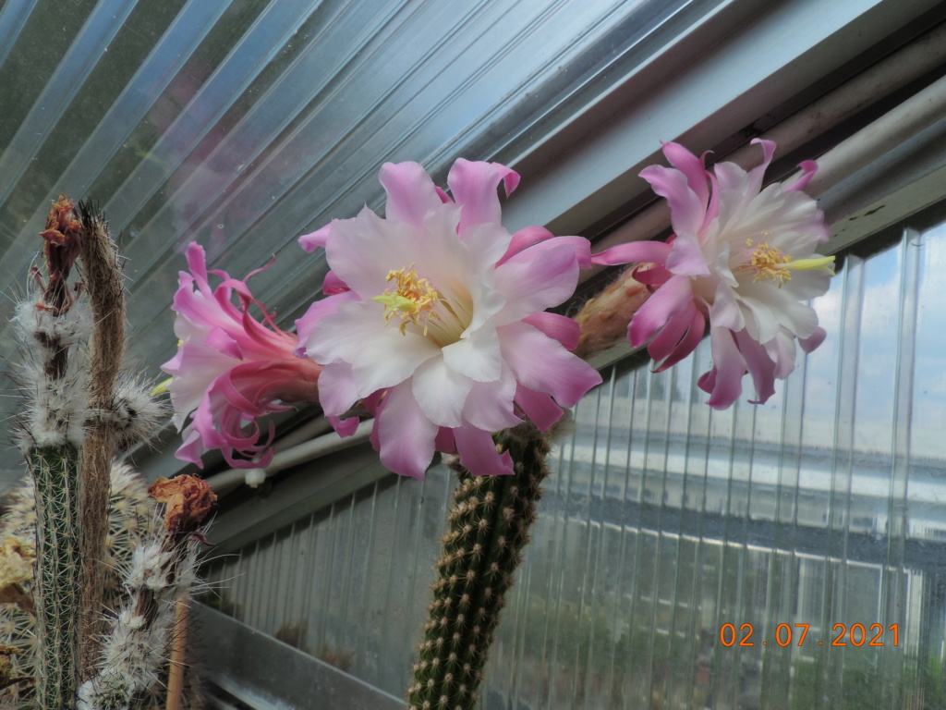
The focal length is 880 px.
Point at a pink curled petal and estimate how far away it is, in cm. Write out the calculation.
Location: (546, 363)
Opposite edges: (497, 329), (587, 391)
Span in pixels = sqrt((587 - 497)**2 + (391 - 329)**2) = 109 px
True span ~ 3.4 cm
Depth = focal length * true span / span in pixels = 880 * 3.4 / 109 = 27.4 cm
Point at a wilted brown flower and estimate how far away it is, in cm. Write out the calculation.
Location: (60, 251)
Opposite edges: (54, 312), (65, 195)
Span in pixels = sqrt((65 - 54)**2 + (312 - 195)**2) = 118 px
True span ~ 4.5 cm
Depth = focal length * true span / span in pixels = 880 * 4.5 / 118 = 33.6 cm
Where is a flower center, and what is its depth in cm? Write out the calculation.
Location: (779, 263)
Opposite edges: (744, 262), (832, 268)
Span in pixels = sqrt((832 - 744)**2 + (268 - 262)**2) = 88 px
True span ~ 3.2 cm
Depth = focal length * true span / span in pixels = 880 * 3.2 / 88 = 32.0 cm
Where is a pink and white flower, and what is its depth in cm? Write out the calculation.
Location: (444, 319)
Opposite edges: (419, 165), (470, 470)
Span in pixels = sqrt((470 - 419)**2 + (470 - 165)**2) = 309 px
True span ~ 10.3 cm
Depth = focal length * true span / span in pixels = 880 * 10.3 / 309 = 29.3 cm
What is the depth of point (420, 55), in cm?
50.4
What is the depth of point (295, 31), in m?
0.51
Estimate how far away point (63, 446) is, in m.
0.36
